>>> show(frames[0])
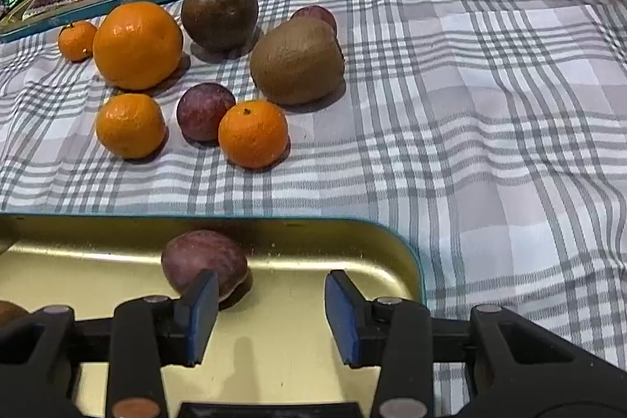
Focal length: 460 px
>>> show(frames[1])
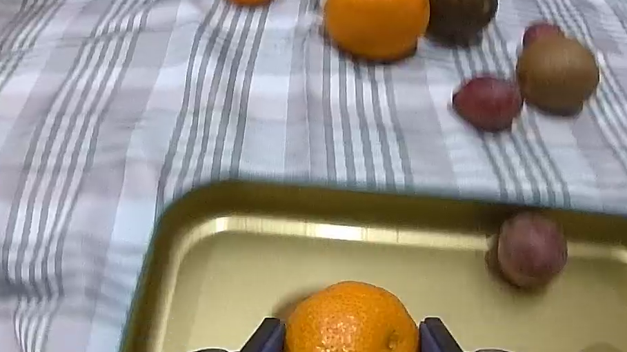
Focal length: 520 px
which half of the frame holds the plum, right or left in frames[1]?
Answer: right
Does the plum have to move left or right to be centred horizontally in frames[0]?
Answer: right
